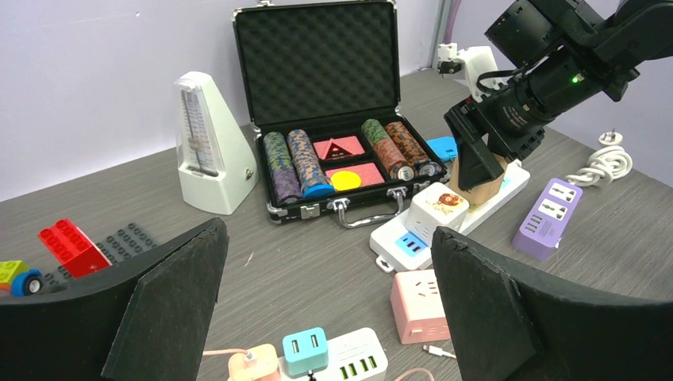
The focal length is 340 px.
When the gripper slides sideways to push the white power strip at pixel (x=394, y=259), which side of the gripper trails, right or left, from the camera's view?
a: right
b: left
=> b
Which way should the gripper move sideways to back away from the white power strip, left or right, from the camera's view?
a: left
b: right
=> a
